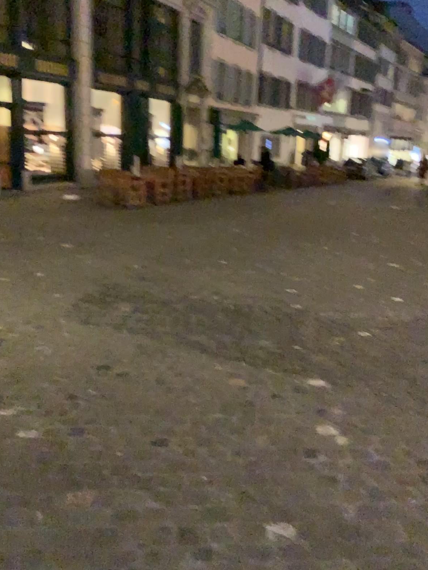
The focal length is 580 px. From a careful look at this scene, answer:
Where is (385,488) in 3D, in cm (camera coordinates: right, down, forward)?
(67, 79, 223)

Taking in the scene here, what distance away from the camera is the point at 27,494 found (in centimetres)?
217

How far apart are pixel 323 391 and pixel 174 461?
1.04m

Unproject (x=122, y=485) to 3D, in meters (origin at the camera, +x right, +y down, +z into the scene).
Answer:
(-0.35, 0.78, 2.24)

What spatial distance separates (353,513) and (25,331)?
2722mm

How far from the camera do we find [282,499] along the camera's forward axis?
7.07ft

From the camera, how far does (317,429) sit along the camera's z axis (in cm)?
269

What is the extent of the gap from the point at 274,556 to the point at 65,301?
3.33 meters

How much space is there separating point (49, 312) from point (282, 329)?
1.81 metres

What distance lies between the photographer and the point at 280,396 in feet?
9.97

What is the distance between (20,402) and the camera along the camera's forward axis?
2.95 m

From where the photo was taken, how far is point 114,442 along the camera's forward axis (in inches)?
101

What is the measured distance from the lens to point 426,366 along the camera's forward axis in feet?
11.3

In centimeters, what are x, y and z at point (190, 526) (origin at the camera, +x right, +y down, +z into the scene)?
(-8, 84, 200)

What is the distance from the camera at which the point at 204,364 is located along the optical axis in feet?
11.4

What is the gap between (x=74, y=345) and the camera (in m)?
3.79

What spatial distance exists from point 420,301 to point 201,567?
3492 millimetres
